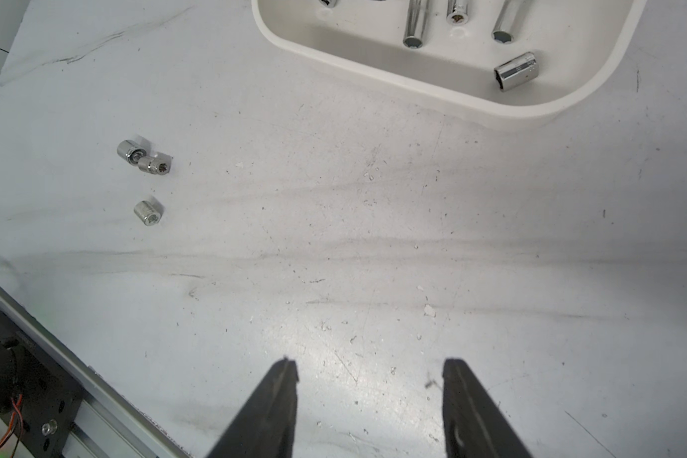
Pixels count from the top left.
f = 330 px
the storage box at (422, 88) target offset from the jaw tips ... right 2.8 centimeters / up 4.9 centimeters / forward 13.7 centimeters
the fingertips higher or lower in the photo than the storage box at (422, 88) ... lower
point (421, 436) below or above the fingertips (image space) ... below
